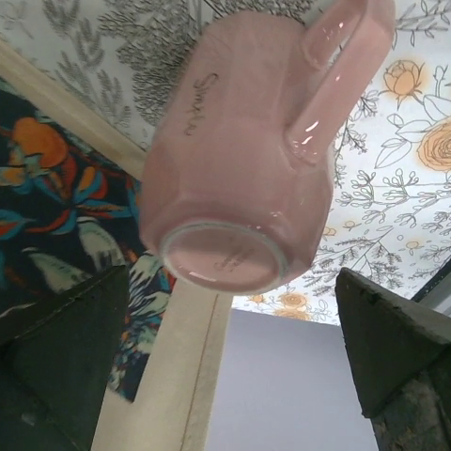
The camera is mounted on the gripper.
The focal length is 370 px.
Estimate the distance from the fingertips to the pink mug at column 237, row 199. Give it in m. 0.05
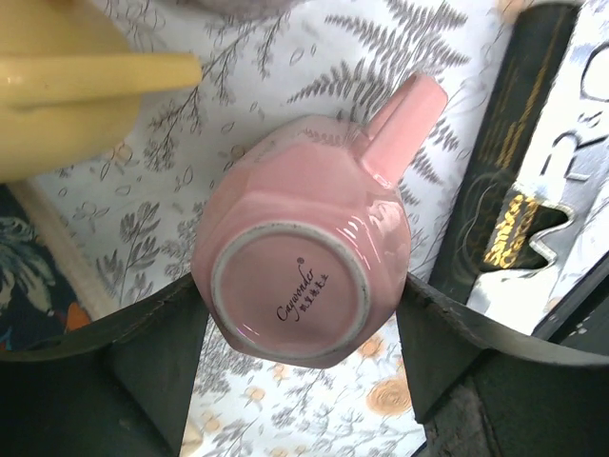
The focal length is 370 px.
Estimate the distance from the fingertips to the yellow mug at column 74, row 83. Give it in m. 0.10
